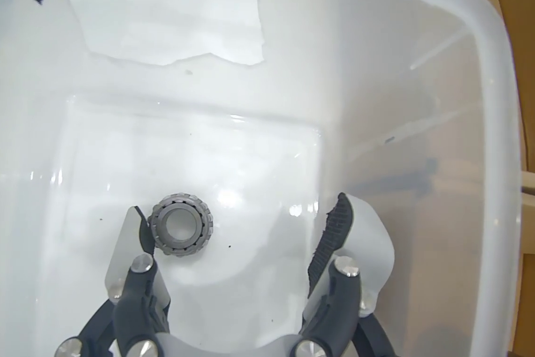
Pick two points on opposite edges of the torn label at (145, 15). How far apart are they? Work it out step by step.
Real size ≈ 12.1 cm
Endpoints: (77, 15), (258, 15)
Size in pixels = 258 − 77 = 181 px
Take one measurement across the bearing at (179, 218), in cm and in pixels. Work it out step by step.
Real size ≈ 3.6 cm
Endpoints: (173, 194), (189, 254)
Size in pixels = √((189 − 173)² + (254 − 194)²) = 62 px
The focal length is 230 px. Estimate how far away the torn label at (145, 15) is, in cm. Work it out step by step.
Distance = focal length × real size / size in pixels = 230 × 12.1 / 181 = 15.4 cm
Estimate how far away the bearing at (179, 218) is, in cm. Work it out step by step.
Distance = focal length × real size / size in pixels = 230 × 3.6 / 62 = 13.4 cm
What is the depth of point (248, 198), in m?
0.145
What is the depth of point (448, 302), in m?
0.071
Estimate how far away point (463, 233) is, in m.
0.070
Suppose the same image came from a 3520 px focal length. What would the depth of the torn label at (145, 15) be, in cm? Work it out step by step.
Distance = focal length × real size / size in pixels = 3520 × 12.1 / 181 = 235.3 cm
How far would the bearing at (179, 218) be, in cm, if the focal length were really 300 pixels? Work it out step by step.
Distance = focal length × real size / size in pixels = 300 × 3.6 / 62 = 17.4 cm
